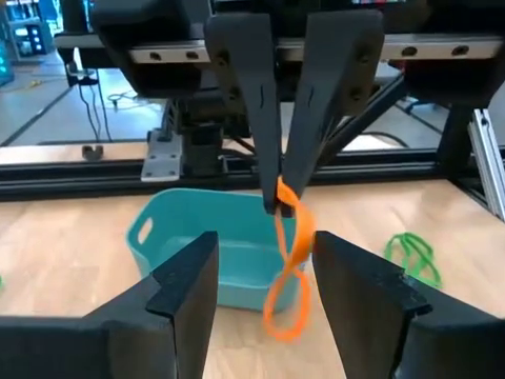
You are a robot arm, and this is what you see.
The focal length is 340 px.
State the lateral offset of the teal basket near (183, 212) with respect to the gripper tips. Give it in cm.
Left 6.6 centimeters

what depth is the teal basket near (183, 212) at
Give it in cm.
Approx. 35.6 centimeters

